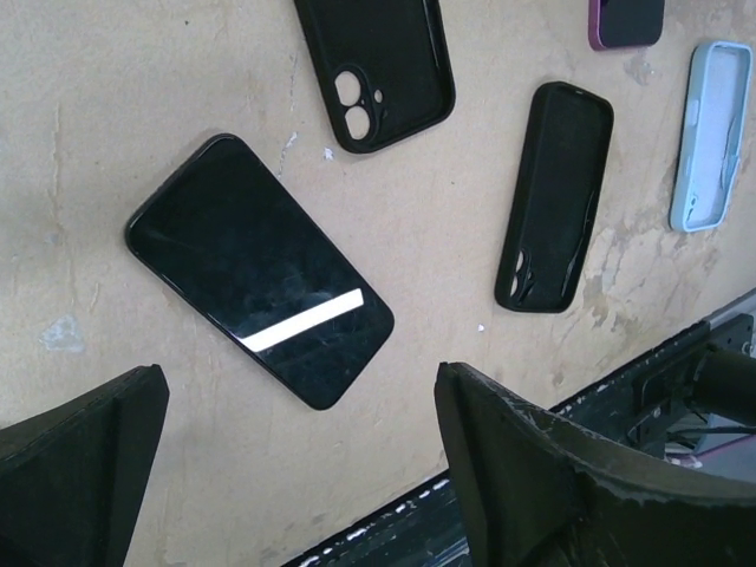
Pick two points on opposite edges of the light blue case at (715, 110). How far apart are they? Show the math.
True size ≈ 15.5 cm
Edge pixels: (699, 230), (725, 41)
Apparent size = √((725 - 699)² + (230 - 41)²) = 191 px
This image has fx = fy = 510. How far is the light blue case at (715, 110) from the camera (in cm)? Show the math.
Distance = focal length × true size / apparent size = 510 × 15.5 / 191 = 41.4 cm
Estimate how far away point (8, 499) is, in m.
0.078
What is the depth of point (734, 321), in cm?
52.3
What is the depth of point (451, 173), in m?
0.304
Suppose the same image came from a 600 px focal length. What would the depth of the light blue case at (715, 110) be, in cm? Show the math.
Distance = focal length × true size / apparent size = 600 × 15.5 / 191 = 48.7 cm
